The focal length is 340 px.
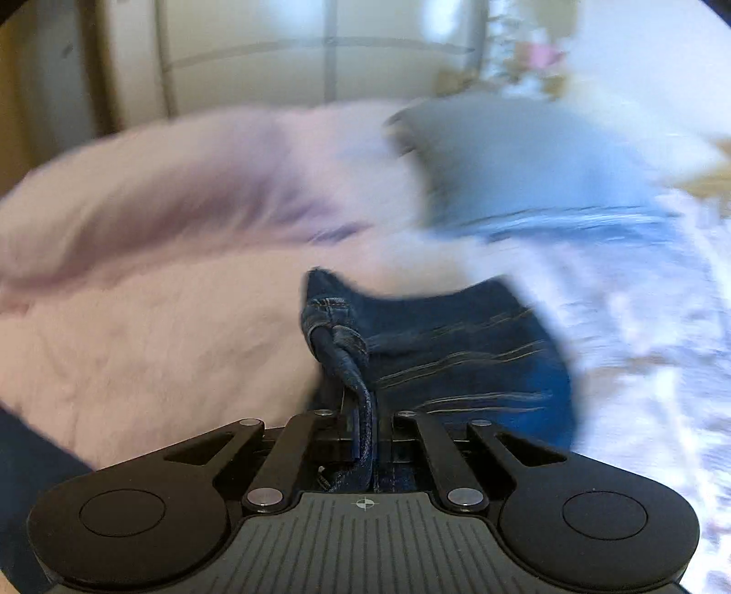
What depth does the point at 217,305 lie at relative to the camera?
0.964 feet

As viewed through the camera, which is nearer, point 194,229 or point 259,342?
point 259,342

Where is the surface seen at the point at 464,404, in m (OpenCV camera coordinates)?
(0.058, 0.052, 0.191)

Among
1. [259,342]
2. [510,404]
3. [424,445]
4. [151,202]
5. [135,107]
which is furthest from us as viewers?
[135,107]

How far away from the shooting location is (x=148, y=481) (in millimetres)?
54

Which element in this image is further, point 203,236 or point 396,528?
point 203,236

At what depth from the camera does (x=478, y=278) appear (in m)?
0.329

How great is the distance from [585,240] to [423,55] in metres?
1.639

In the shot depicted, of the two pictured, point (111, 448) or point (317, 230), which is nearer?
point (111, 448)

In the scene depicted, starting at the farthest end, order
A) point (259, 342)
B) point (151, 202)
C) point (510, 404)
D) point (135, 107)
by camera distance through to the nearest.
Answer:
point (135, 107) > point (151, 202) > point (259, 342) > point (510, 404)

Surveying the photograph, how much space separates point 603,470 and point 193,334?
299 millimetres

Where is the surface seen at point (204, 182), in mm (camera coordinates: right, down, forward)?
(-205, -171, 371)

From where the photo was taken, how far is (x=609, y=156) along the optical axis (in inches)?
14.42

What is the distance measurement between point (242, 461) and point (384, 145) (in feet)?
1.960

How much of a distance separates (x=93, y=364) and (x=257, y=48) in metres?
1.697

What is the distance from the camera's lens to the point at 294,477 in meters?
0.063

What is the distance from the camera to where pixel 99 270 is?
0.323m

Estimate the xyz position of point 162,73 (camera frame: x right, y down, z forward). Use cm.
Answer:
(-102.9, -123.0, 114.7)

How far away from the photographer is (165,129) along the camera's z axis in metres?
0.401

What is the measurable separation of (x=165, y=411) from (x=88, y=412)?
0.278 feet

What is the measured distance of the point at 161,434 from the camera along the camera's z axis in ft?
0.690

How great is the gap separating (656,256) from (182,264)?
0.633 m

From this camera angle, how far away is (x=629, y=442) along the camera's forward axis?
19.8 centimetres
